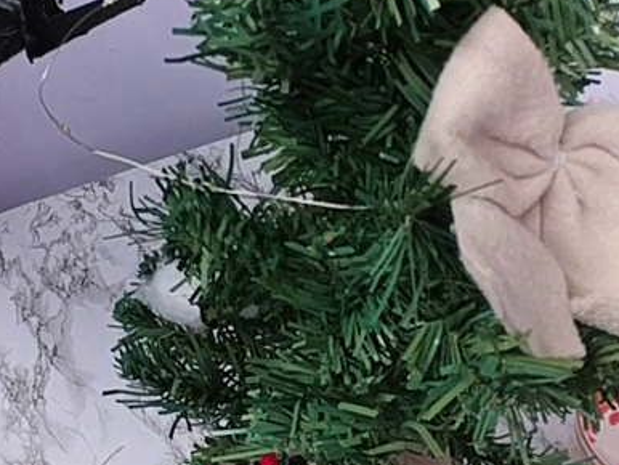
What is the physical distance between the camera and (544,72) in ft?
0.376

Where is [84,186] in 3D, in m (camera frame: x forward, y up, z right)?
(0.688, 0.059, -0.298)

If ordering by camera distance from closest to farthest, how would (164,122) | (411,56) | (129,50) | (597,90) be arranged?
(411,56), (597,90), (129,50), (164,122)

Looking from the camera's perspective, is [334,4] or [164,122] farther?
[164,122]

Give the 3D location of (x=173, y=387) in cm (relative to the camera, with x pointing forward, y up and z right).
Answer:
(20.1, -5.9, -5.1)

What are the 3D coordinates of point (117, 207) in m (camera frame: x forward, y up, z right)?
(0.649, 0.029, -0.234)

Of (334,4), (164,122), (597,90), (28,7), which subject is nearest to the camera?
(334,4)

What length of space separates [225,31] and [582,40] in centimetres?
9.6

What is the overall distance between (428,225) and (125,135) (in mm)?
693

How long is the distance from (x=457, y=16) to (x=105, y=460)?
15.42 inches

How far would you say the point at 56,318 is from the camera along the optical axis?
500mm

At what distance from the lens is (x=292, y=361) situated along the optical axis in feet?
0.532

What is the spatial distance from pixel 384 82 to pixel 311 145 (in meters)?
0.035

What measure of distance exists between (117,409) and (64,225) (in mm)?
289

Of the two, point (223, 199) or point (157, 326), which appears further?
point (157, 326)

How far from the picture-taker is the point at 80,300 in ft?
1.712

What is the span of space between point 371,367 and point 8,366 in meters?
0.423

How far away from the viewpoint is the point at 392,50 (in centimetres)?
14.9

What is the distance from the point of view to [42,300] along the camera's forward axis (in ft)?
1.706

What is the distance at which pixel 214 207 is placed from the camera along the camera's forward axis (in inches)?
6.02

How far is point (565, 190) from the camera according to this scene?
13.7 centimetres

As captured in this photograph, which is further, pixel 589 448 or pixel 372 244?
pixel 589 448

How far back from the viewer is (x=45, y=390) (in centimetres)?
43.2
